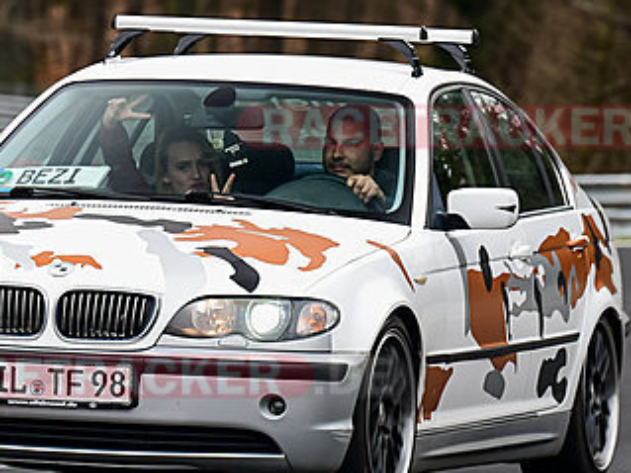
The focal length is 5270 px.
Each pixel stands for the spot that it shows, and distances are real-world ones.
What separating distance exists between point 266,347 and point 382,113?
2954 mm

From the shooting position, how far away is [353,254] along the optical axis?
59.1ft

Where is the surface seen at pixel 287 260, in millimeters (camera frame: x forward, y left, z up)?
(17603, 92, -79)

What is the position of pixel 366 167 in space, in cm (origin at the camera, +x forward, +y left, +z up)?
(1974, -19, 26)

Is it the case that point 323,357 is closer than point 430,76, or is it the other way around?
point 323,357

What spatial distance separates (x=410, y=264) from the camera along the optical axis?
1857 centimetres

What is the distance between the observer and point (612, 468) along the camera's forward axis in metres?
23.5

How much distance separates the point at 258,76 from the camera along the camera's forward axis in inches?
794

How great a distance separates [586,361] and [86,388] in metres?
5.11

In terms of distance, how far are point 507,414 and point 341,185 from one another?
1316 millimetres

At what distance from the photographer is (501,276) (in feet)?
66.2

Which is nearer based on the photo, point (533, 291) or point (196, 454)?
point (196, 454)

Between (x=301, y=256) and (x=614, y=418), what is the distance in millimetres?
5019

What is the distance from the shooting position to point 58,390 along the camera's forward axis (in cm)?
1724

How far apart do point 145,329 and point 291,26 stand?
9.75 feet

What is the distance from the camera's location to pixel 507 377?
20201mm

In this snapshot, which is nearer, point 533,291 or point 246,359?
point 246,359

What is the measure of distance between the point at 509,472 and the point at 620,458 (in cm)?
95

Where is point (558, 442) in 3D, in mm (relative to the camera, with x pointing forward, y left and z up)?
(21323, -981, -830)

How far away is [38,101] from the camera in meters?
20.6

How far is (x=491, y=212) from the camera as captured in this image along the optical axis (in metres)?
19.0
